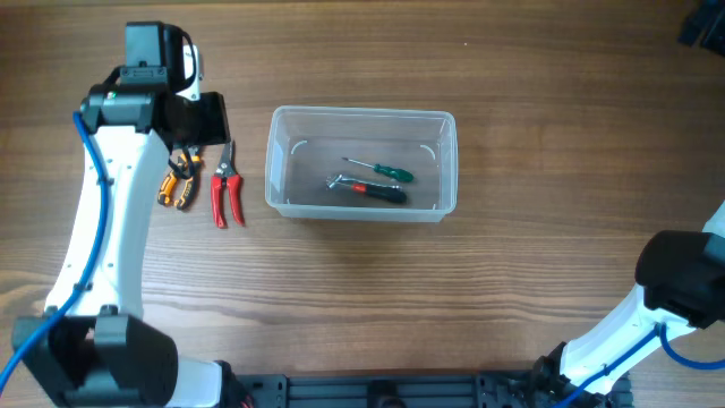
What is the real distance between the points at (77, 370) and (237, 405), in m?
0.324
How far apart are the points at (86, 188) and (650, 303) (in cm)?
55.6
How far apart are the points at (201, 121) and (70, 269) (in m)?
0.277
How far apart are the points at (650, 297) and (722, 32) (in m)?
0.334
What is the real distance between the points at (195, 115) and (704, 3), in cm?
62.5
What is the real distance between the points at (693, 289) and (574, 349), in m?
0.209
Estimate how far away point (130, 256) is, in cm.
44.1
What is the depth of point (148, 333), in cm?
42.7
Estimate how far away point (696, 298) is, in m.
0.504
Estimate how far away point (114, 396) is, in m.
0.438
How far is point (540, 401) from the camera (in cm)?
74.4
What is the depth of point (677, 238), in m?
0.496
